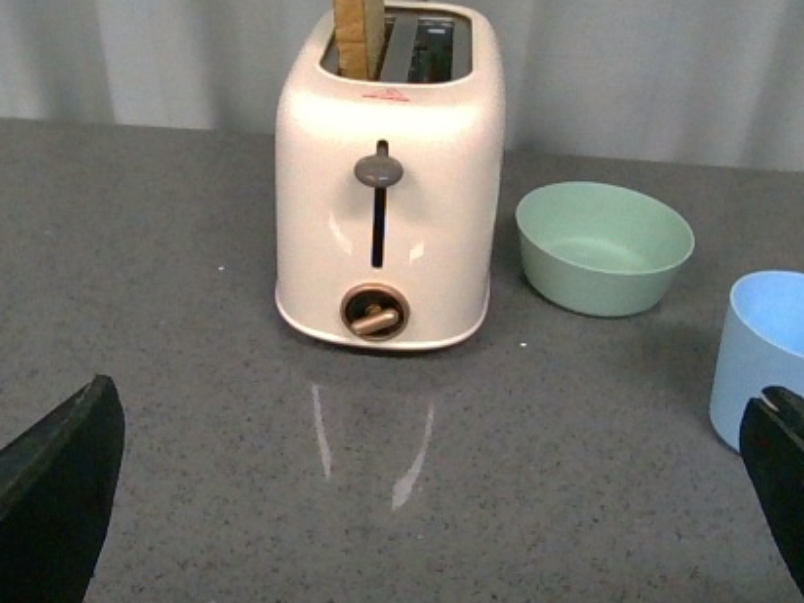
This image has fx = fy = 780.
By how much, and which way, is the cup at (801, 332) off to the side of the gripper?
a: right 241 millimetres
b: left 241 millimetres
Answer:
a
